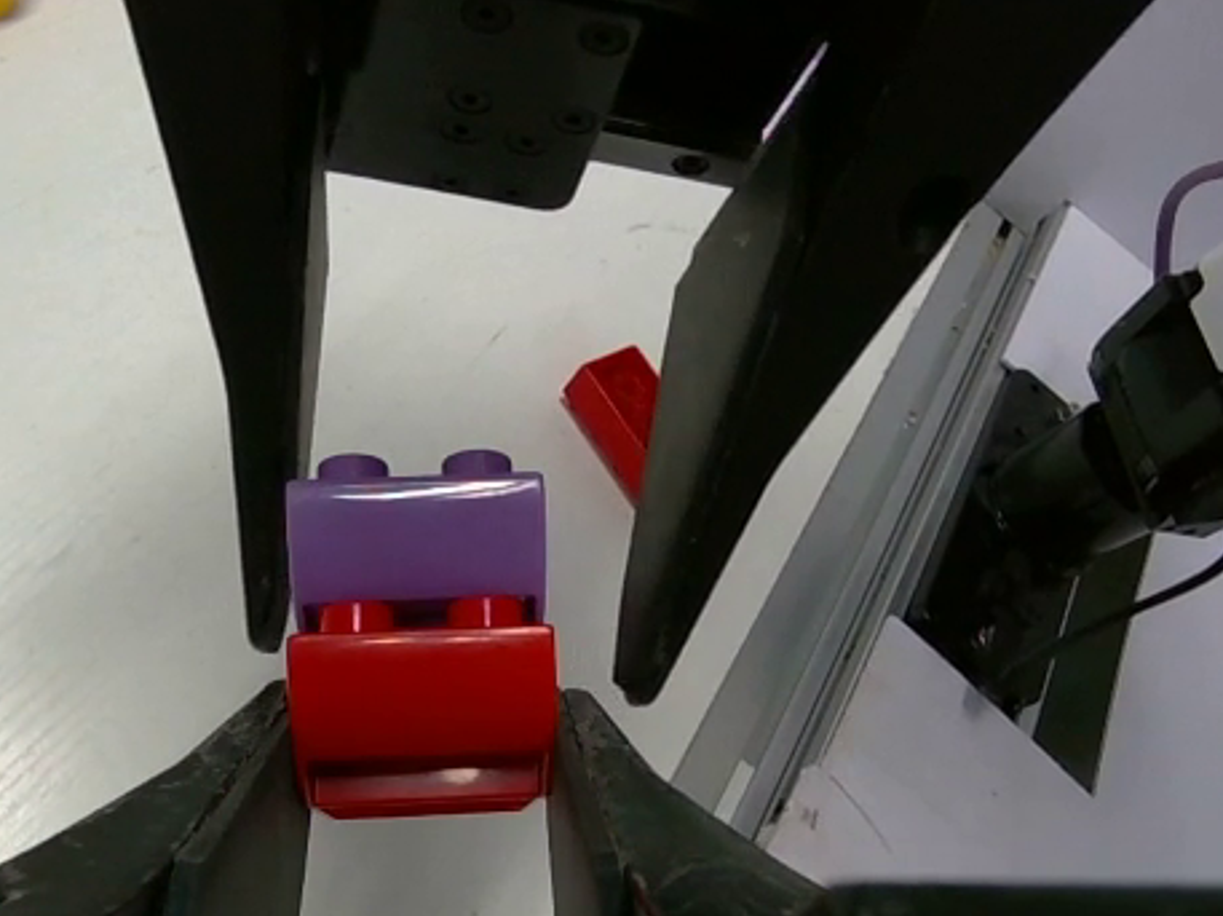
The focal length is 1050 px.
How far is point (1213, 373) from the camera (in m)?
0.383
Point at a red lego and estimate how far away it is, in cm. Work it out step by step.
Pixel: (416, 719)
Opposite edges: (289, 712), (557, 702)
Size in the image = √((557 - 289)² + (712 - 702)²) = 268 px
Actual size ≈ 3.2 cm
Distance from the camera = focal length · actual size / size in the image = 1050 · 3.2 / 268 = 12.5 cm
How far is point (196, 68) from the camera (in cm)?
10.6
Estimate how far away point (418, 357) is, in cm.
41.8
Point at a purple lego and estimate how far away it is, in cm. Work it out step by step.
Pixel: (373, 537)
Opposite edges: (290, 545), (544, 533)
Size in the image = √((544 - 290)² + (545 - 533)²) = 254 px
Actual size ≈ 3.1 cm
Distance from the camera = focal length · actual size / size in the image = 1050 · 3.1 / 254 = 12.8 cm
